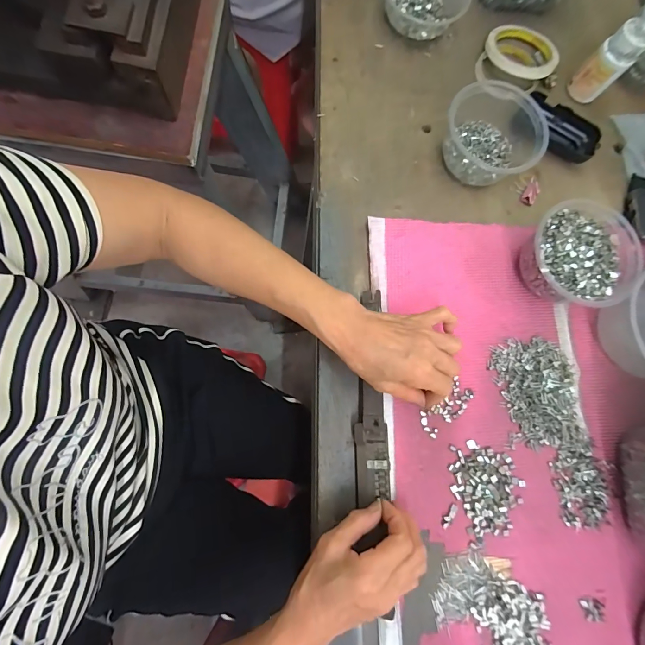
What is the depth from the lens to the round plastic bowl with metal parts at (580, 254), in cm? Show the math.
Edges: (518, 255), (643, 255)
True size parallel to the image plane ≈ 14.0 cm
Apparent size = 643 - 518 = 125 px
Focal length ≈ 340 px
Depth = focal length × true size / apparent size = 340 × 14.0 / 125 = 38.1 cm
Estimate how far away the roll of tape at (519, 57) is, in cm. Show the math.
Edges: (487, 37), (558, 65)
True size parallel to the image plane ≈ 10.4 cm
Apparent size = √((558 - 487)² + (65 - 37)²) = 76 px
Depth = focal length × true size / apparent size = 340 × 10.4 / 76 = 46.5 cm
